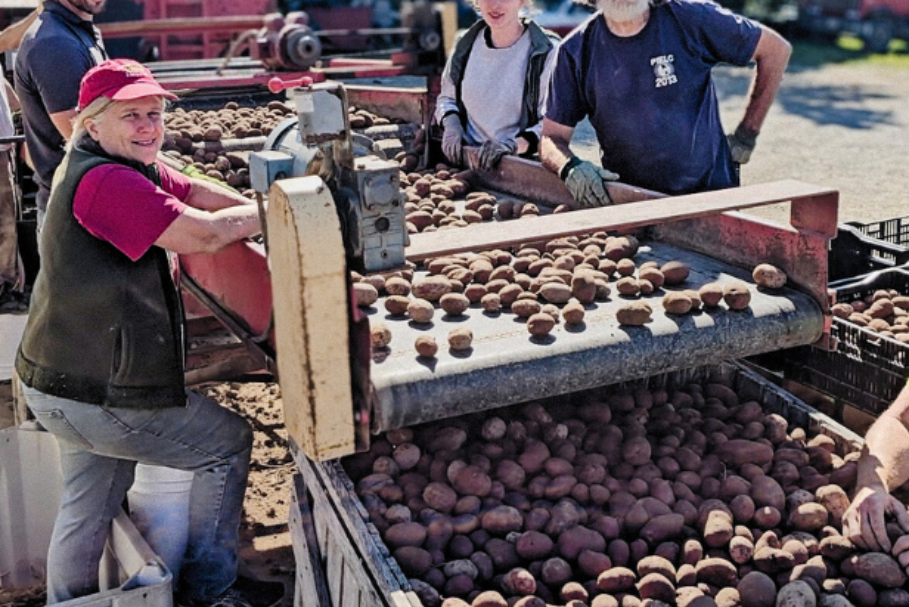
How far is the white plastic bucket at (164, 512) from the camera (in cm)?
369.5
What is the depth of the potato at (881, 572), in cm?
283.8
